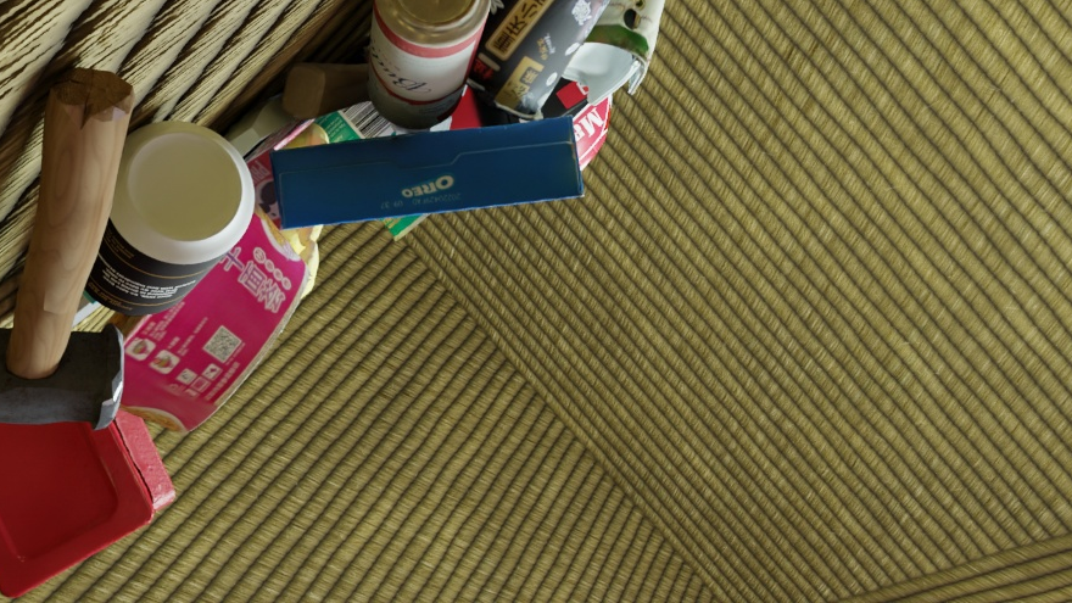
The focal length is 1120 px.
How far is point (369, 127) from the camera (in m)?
1.013
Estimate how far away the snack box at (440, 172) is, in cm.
81.3
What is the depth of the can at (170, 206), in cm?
57.2
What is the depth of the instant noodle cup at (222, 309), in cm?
73.1
